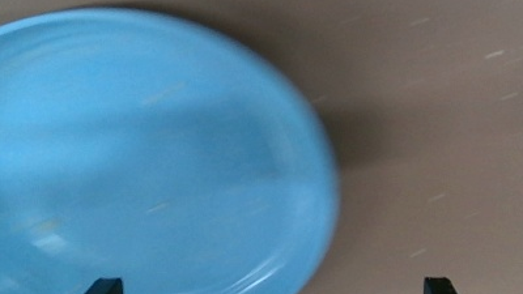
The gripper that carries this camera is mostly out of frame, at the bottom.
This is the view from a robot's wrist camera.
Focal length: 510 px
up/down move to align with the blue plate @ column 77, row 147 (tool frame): up: 3.0 cm
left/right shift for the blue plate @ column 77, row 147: left: 10.2 cm
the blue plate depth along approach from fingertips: 8.6 cm
